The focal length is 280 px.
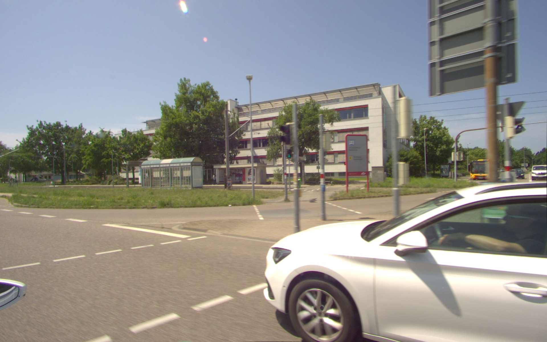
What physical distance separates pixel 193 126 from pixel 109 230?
109 feet

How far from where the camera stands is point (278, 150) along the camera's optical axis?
119 ft

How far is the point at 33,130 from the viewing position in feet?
195

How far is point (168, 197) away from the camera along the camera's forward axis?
18.7 metres

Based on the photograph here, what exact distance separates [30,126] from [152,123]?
2390 cm

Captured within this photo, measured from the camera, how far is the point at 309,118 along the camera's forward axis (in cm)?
3329

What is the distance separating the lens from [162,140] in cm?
4274

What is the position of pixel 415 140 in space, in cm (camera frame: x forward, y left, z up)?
(4318, -2191, 526)

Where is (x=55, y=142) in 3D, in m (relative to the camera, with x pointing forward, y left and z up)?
(58.00, 45.16, 6.69)

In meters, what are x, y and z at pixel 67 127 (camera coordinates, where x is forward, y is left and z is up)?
(61.36, 45.25, 10.31)

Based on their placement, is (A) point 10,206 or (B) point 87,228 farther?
(A) point 10,206

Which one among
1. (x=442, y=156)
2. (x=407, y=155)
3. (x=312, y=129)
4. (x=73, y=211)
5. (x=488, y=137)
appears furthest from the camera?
(x=442, y=156)

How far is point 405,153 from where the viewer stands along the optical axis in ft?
129

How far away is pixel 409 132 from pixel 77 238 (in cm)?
875

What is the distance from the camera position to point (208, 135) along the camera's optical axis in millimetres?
39809

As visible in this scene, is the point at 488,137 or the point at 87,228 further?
the point at 87,228

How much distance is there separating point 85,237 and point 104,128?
55569 mm

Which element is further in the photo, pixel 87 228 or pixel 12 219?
pixel 12 219

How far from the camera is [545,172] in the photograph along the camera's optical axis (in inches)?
1428

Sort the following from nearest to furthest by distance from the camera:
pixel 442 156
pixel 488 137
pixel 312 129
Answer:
pixel 488 137 → pixel 312 129 → pixel 442 156

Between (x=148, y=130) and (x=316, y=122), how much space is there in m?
45.7

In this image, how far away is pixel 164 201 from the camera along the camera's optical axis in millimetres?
15797

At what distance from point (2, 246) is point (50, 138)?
67.1 meters
